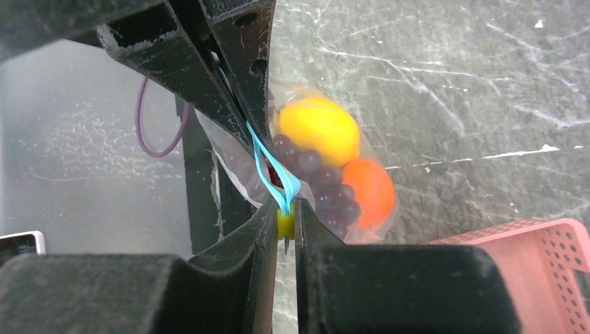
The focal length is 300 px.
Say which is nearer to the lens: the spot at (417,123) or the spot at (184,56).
The nearer one is the spot at (184,56).
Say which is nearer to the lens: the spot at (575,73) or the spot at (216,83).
The nearer one is the spot at (216,83).
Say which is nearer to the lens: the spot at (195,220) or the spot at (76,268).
The nearer one is the spot at (76,268).
